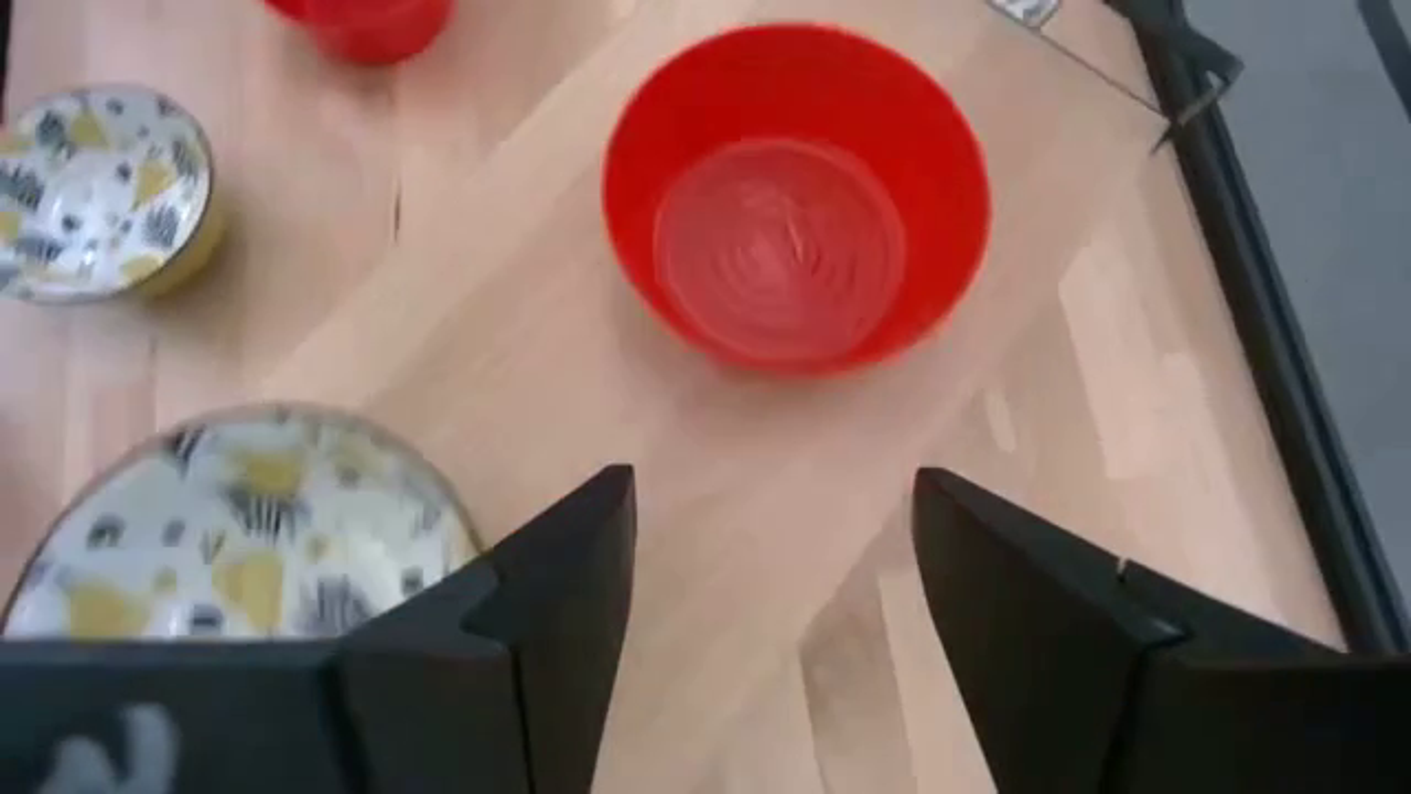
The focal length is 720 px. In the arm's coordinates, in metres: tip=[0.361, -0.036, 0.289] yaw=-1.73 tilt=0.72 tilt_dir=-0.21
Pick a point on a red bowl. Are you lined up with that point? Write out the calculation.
Red bowl: pixel (796, 188)
Where the gripper would land, going straight down: (718, 603)
Error right in the image ~ 0.027 m
Error up in the image ~ 0.141 m
Image right, in the arm's axes = (cos(yaw), sin(yaw)) = (cos(-1.73), sin(-1.73)) = (-0.159, -0.987)
Image up, in the arm's axes = (-sin(yaw), cos(yaw)) = (0.987, -0.159)
Move = error right * image right + error up * image up = 0.027 * (-0.159, -0.987) + 0.141 * (0.987, -0.159) = (0.135, -0.049) m
Target = tip + move = (0.361, -0.036) + (0.135, -0.049) = (0.496, -0.085) m
Distance to move = sqrt(0.135**2 + (-0.049)**2) = 0.144 m
Lined up (within 0.02 m)? 0.144 >= 0.02, so no
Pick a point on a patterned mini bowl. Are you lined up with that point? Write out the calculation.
Patterned mini bowl: pixel (272, 521)
Where the gripper would land, going straight down: (718, 603)
Error right in the image ~ -0.143 m
Error up in the image ~ 0.022 m
Image right, in the arm's axes = (cos(yaw), sin(yaw)) = (cos(-1.73), sin(-1.73)) = (-0.159, -0.987)
Image up, in the arm's axes = (-sin(yaw), cos(yaw)) = (0.987, -0.159)
Move = error right * image right + error up * image up = -0.143 * (-0.159, -0.987) + 0.022 * (0.987, -0.159) = (0.044, 0.138) m
Target = tip + move = (0.361, -0.036) + (0.044, 0.138) = (0.405, 0.102) m
Distance to move = sqrt(0.044**2 + 0.138**2) = 0.145 m
Lined up (within 0.02 m)? 0.145 >= 0.02, so no
